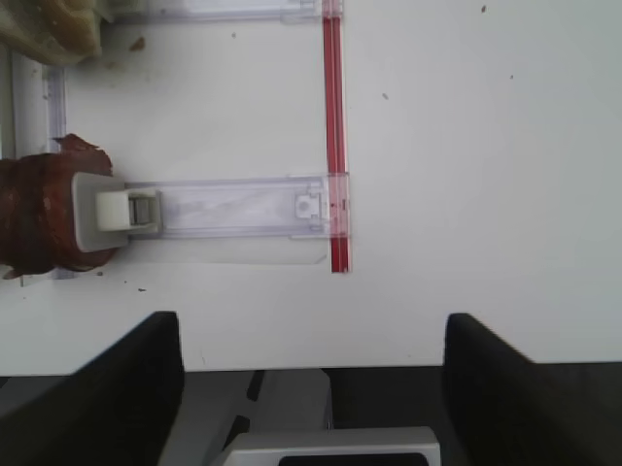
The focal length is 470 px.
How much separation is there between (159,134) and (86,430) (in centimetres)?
22.8

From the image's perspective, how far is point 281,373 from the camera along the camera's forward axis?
0.289 m

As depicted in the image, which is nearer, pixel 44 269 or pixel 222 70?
pixel 44 269

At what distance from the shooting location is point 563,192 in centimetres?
27.7

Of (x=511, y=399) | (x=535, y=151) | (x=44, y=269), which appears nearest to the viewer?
(x=511, y=399)

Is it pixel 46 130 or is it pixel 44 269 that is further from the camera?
pixel 46 130

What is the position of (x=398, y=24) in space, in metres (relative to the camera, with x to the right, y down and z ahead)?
(0.049, -0.113, 0.277)

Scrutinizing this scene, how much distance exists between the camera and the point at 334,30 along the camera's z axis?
27.7 cm

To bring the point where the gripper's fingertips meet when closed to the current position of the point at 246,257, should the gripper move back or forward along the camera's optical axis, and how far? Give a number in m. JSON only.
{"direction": "forward", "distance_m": 0.160}

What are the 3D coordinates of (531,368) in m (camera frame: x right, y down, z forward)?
(0.041, 0.028, 0.090)

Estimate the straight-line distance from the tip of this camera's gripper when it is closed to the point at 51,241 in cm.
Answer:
15.8

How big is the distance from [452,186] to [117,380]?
0.229 meters

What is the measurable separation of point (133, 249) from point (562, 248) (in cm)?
25.0

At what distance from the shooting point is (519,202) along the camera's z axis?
10.91 inches

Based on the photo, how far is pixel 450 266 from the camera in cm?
27.8

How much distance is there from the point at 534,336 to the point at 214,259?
7.57 inches

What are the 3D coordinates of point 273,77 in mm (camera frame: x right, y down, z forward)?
(-24, -83, 278)

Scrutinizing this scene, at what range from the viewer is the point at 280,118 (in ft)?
0.913

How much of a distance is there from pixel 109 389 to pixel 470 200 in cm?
23.6

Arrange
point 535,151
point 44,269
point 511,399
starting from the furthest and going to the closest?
point 535,151 → point 44,269 → point 511,399

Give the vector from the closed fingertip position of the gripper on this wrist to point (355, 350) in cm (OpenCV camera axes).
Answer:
(2.5, 4.5, 16.1)

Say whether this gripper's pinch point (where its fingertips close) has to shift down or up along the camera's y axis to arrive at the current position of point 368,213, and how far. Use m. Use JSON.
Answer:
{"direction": "up", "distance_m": 0.036}

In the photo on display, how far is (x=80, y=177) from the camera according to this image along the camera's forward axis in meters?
0.223

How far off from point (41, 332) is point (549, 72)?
1.093 feet

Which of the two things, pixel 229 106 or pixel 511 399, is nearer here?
pixel 511 399

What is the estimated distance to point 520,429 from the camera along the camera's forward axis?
0.080 m

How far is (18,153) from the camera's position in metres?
0.281
